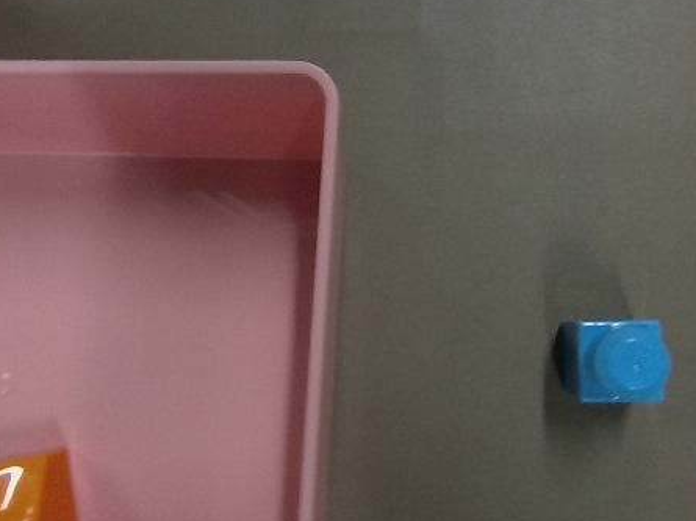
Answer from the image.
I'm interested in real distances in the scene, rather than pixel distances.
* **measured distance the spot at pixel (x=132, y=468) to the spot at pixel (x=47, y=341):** 7.2 cm
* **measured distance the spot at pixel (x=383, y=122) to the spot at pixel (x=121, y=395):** 17.5 cm
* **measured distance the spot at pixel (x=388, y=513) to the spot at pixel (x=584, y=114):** 19.9 cm
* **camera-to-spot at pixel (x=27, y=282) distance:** 34.7 cm
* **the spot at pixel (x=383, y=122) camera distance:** 33.6 cm
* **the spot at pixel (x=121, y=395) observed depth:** 33.7 cm
